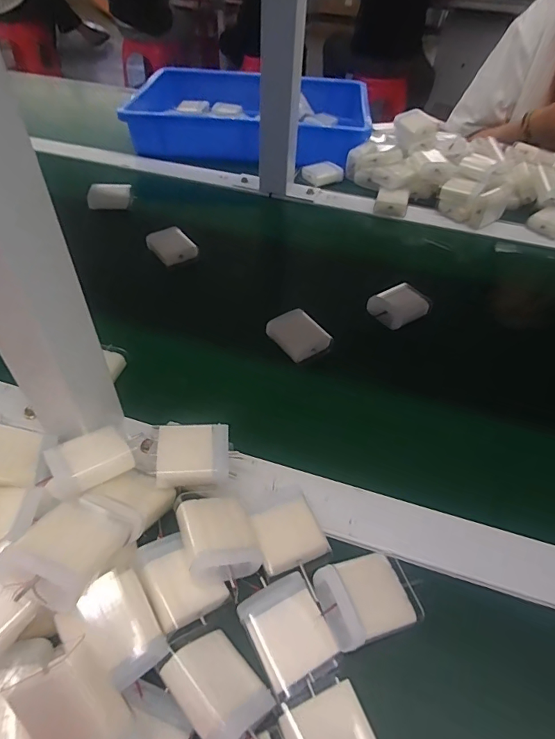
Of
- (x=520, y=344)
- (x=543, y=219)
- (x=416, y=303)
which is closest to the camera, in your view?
(x=416, y=303)

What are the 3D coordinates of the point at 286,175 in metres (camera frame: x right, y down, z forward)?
(0.012, -0.261, 0.598)

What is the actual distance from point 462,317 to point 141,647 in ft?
3.479

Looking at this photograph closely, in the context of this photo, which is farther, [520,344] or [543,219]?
[520,344]

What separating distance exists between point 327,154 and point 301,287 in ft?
0.656

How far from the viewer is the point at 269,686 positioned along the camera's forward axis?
0.753ft

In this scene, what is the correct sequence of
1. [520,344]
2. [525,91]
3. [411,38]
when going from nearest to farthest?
1. [525,91]
2. [520,344]
3. [411,38]

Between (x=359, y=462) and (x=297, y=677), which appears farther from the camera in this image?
(x=359, y=462)

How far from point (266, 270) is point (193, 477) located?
1.584 feet

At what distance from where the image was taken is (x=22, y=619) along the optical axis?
214mm

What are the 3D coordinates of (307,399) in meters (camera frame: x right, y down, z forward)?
(0.077, 0.079, 1.154)

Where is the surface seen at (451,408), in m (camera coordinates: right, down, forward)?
(0.435, 0.097, 1.116)

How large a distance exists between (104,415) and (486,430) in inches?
38.18

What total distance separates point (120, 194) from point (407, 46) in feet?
7.794

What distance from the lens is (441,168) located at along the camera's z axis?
58.4 centimetres

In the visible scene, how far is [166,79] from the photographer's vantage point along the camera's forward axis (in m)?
0.782

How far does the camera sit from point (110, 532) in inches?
9.25

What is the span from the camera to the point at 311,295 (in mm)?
742

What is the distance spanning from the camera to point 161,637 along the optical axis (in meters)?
0.229

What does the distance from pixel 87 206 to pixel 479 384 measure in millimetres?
941

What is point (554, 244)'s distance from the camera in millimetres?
569

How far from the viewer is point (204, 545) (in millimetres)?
254
